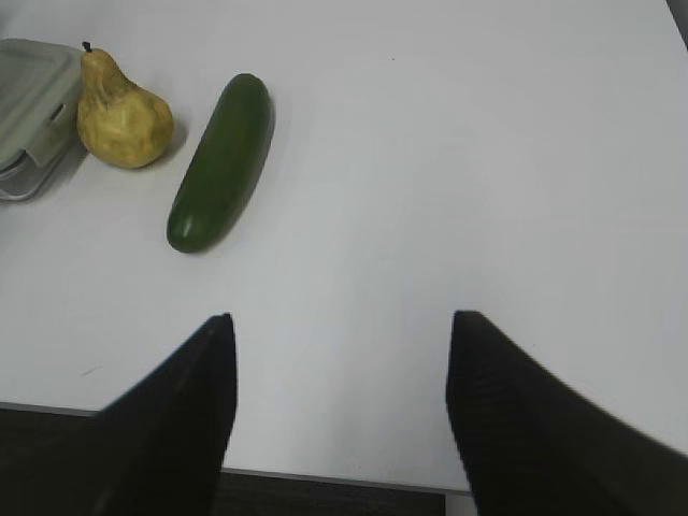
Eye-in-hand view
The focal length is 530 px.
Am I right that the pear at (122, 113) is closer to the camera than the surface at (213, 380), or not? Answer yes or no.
no
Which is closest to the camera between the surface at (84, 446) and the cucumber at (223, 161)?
The surface at (84, 446) is nearer.
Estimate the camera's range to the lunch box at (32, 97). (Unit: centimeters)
I'd estimate 41.2 centimeters.
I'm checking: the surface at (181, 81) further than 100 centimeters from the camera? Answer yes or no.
no
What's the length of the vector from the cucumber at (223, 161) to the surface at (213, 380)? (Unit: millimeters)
Estimated: 333 millimeters.
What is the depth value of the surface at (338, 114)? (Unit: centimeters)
Looks like 49.7 centimeters.
